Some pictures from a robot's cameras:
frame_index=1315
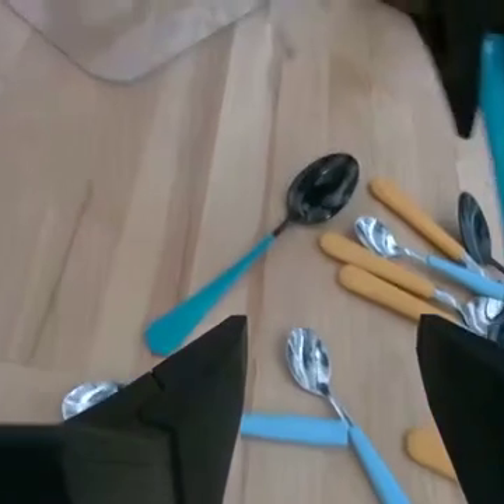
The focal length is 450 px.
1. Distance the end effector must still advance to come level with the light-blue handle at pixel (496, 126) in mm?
131
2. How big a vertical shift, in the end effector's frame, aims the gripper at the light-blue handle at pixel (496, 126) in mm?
up by 37
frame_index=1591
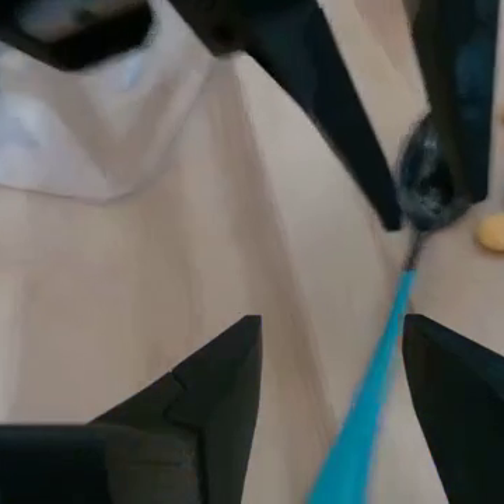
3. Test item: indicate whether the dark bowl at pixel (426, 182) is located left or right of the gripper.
right
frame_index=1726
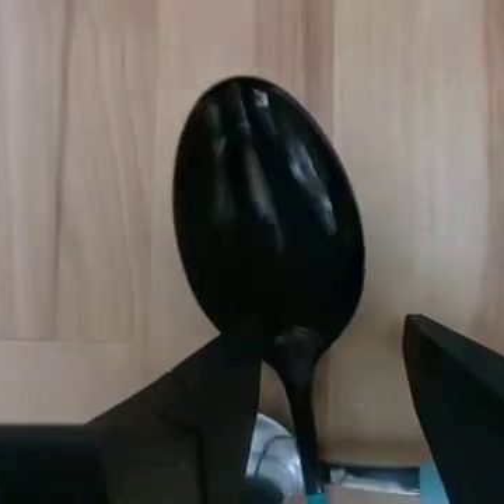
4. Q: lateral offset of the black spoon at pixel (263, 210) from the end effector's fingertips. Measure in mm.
left by 16
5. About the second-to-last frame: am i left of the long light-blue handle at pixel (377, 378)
yes
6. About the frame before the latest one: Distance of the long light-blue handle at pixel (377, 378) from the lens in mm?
182
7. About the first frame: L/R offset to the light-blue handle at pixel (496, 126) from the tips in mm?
right by 91
